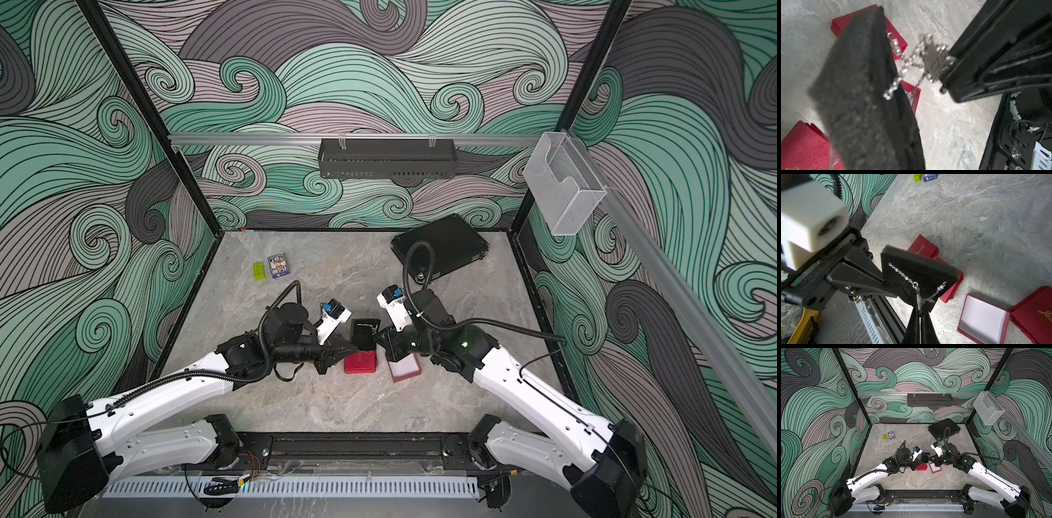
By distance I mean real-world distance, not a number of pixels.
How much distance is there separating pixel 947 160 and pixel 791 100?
0.725ft

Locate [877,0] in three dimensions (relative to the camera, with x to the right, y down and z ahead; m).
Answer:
(-0.072, -0.142, 0.394)

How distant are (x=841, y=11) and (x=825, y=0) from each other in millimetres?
30

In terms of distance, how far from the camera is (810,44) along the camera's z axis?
0.299 metres

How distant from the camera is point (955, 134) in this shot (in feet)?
1.139

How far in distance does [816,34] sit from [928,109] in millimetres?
197

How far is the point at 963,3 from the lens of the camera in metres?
0.513

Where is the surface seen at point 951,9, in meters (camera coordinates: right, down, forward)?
(0.074, -0.151, 0.482)

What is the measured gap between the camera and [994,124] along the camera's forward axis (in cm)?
39.4

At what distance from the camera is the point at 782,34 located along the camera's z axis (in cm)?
28.5

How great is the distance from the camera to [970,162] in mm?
339

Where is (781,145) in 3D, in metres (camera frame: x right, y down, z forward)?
(-0.129, 0.054, 0.204)

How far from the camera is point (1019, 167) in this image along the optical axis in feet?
1.224

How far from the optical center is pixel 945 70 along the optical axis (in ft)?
0.324

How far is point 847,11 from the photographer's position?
13.87 inches
